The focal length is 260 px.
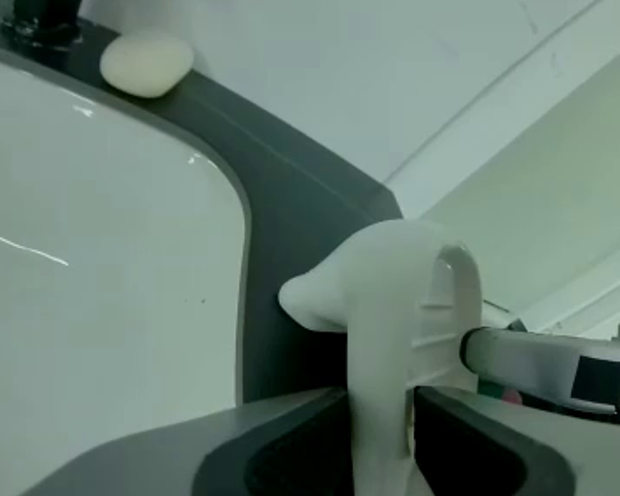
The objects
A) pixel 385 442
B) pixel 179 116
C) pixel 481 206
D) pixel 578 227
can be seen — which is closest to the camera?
pixel 385 442

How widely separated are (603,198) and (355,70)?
3.368 ft

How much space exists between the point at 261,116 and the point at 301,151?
0.050 meters

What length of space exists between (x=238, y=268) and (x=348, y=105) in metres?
0.205

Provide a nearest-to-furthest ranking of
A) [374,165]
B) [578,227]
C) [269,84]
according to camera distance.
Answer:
[269,84] < [374,165] < [578,227]

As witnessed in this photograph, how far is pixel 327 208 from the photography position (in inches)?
8.50

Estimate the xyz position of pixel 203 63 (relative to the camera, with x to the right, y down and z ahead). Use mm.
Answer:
(-102, -162, 213)

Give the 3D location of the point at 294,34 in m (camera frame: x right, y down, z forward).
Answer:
(-0.023, -0.184, 0.199)

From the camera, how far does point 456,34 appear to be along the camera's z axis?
0.188m

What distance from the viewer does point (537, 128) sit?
16.24 inches

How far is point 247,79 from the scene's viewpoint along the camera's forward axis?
0.747 feet

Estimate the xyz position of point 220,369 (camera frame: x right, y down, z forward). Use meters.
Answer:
(-0.038, 0.048, 0.103)

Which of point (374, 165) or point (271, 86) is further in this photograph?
point (374, 165)

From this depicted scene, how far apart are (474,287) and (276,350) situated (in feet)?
0.335

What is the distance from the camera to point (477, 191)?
0.550 m

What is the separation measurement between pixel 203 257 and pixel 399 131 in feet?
0.810

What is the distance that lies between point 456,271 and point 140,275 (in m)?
0.143

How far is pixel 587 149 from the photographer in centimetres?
42.7

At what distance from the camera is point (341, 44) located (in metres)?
0.206

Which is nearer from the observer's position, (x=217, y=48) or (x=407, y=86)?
(x=217, y=48)

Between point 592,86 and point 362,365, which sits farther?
point 592,86

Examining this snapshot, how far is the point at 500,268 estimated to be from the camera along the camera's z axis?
0.839 meters

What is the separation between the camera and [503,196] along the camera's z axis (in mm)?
562
